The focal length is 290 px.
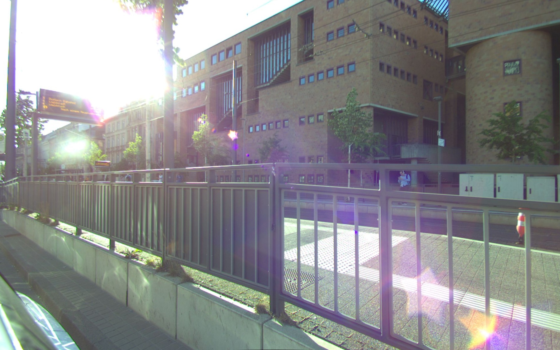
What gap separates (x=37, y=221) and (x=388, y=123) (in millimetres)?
31292

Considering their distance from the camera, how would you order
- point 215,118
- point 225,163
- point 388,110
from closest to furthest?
point 225,163 → point 388,110 → point 215,118

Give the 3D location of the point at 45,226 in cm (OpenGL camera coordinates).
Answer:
(-441, -97, -557)

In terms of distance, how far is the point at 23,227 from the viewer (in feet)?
23.0

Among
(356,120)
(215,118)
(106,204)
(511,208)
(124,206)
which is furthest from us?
(215,118)

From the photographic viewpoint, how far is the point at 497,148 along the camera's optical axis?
2356 centimetres

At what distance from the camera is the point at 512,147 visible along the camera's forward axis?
1882 centimetres

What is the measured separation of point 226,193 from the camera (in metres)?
21.8

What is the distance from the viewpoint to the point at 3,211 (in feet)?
30.7

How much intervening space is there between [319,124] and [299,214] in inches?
824

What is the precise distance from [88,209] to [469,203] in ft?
42.5

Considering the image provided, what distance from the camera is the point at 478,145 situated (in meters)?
25.0

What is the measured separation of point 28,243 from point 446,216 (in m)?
11.7

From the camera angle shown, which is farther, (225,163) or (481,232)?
(481,232)

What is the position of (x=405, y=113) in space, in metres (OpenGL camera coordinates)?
(13.80, 6.24, -30.92)

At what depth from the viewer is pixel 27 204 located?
24.5 ft

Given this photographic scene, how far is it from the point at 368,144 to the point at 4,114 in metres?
22.7

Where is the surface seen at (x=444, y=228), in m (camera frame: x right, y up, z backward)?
(4.76, -1.50, -8.23)

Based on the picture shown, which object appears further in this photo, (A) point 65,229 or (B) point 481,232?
(B) point 481,232

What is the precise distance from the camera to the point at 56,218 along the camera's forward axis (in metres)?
5.50

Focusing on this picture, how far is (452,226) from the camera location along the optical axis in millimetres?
8554

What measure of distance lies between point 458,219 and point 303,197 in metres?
8.80
